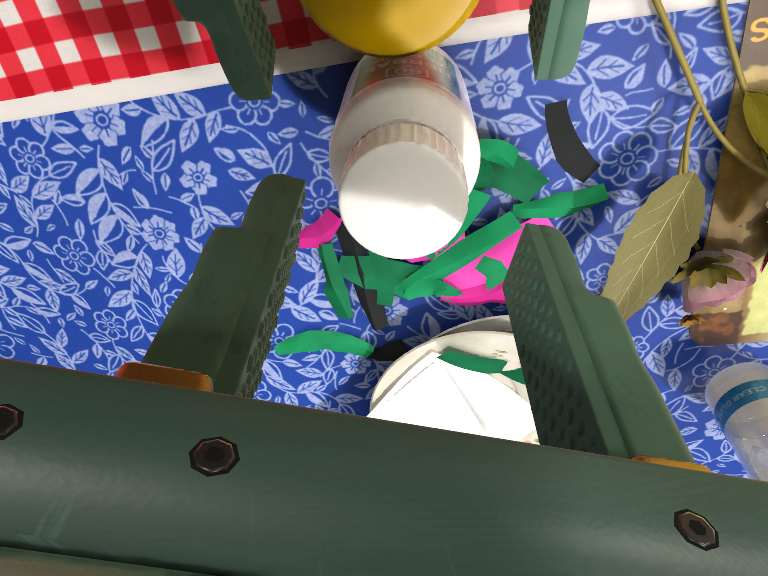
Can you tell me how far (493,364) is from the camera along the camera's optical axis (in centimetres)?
31.7

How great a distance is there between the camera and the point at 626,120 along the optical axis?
0.259 meters

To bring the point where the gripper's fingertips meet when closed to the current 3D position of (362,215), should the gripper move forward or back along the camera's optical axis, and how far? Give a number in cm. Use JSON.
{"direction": "forward", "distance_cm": 2.3}

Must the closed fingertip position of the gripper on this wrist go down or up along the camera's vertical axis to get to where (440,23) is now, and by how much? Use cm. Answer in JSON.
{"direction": "up", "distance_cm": 6.4}

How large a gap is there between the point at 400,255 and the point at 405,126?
0.038 metres

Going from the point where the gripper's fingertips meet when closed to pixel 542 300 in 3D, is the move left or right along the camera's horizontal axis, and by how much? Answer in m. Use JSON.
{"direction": "right", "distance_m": 0.027}

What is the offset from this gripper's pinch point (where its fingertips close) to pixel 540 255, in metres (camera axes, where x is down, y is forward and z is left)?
(0.006, -0.017, -0.029)

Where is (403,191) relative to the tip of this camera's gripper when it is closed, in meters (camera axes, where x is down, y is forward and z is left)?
(-0.014, 0.019, 0.001)

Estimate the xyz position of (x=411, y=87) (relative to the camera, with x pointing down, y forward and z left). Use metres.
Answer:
(-0.062, 0.184, -0.008)

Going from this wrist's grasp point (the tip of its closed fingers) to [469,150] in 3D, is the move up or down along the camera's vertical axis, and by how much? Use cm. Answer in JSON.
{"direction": "up", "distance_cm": 3.0}

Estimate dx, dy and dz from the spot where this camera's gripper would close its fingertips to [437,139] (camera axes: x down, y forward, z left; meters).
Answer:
(-0.029, 0.021, -0.009)

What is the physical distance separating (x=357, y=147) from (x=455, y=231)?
38 mm

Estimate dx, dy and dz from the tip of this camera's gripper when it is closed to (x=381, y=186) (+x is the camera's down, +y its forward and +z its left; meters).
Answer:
(-0.015, 0.018, 0.007)

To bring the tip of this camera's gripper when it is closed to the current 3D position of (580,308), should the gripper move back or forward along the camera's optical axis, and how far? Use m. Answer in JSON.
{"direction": "back", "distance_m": 0.034}

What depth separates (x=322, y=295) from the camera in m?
0.317

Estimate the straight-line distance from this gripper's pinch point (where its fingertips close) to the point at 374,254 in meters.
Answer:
0.146

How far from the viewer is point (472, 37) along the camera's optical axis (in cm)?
24.1

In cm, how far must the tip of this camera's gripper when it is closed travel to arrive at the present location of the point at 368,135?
4.0

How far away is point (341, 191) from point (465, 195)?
0.116 feet

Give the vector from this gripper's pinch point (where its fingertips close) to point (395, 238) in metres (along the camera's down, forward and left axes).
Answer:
(-0.001, 0.027, 0.003)
